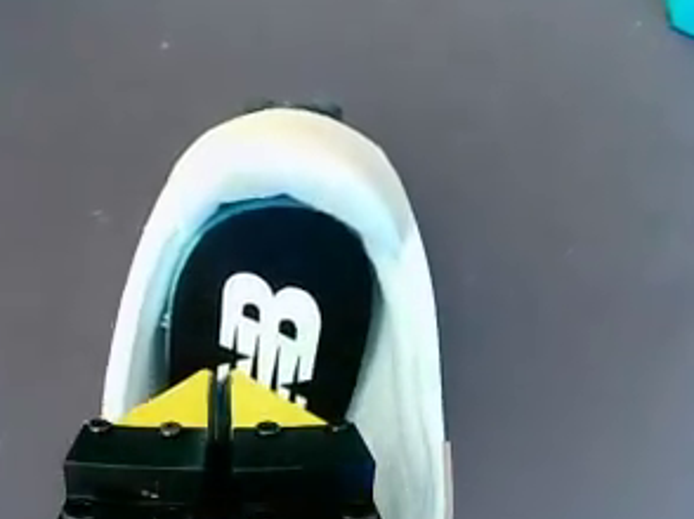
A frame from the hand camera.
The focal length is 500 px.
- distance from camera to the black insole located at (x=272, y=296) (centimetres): 13
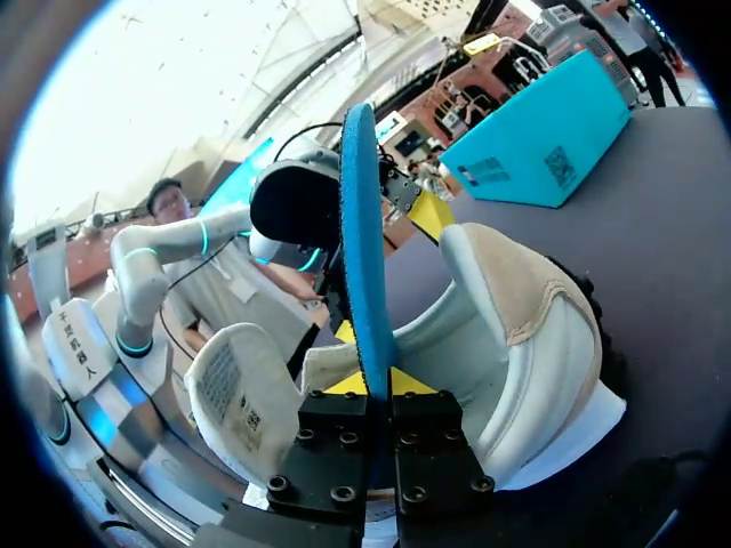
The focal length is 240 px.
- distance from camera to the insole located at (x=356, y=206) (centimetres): 8
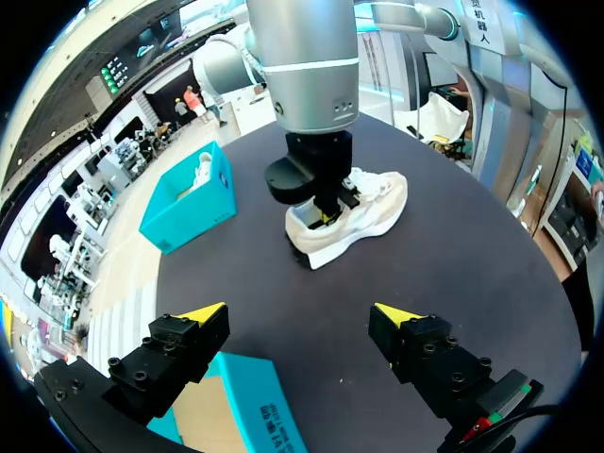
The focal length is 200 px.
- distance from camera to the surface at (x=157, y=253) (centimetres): 199
